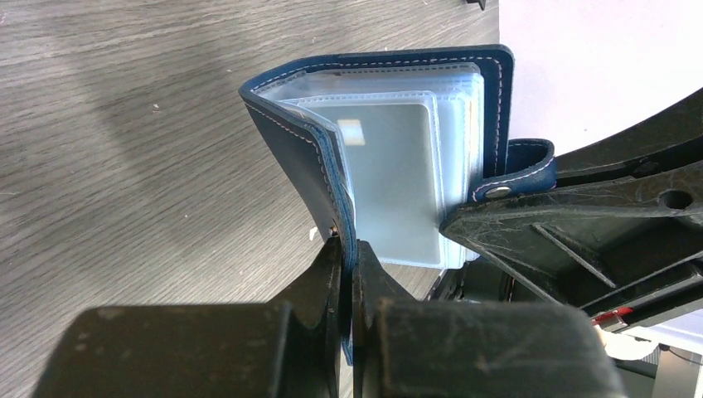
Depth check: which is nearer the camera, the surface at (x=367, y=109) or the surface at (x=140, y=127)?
It's the surface at (x=367, y=109).
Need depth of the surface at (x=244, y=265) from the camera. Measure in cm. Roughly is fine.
Roughly 21 centimetres.
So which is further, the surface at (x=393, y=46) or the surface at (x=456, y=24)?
The surface at (x=456, y=24), I'd say.
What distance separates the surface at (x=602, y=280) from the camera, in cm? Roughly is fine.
Its depth is about 15 centimetres.
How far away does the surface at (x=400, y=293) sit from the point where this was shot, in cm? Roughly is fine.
Maybe 9 centimetres.
